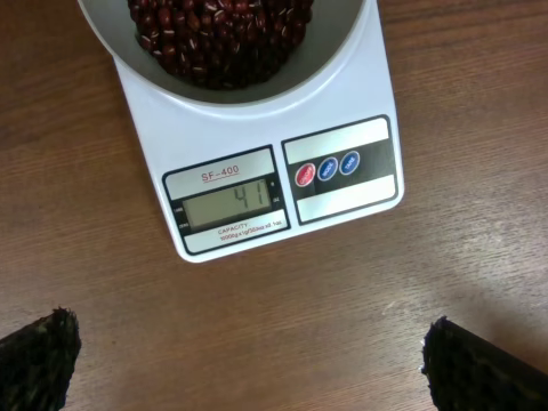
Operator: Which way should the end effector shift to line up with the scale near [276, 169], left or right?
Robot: It's right for the scale near [276, 169].
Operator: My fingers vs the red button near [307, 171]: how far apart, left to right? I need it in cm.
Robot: It's 3.1 centimetres to the right.
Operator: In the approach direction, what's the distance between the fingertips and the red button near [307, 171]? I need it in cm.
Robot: The red button near [307, 171]: 14.4 centimetres.
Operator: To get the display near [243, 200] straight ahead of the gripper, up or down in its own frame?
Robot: Shift down.
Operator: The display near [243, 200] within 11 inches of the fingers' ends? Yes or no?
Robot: Yes
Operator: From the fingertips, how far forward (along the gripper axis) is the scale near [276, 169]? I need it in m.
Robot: Looks like 0.142 metres.
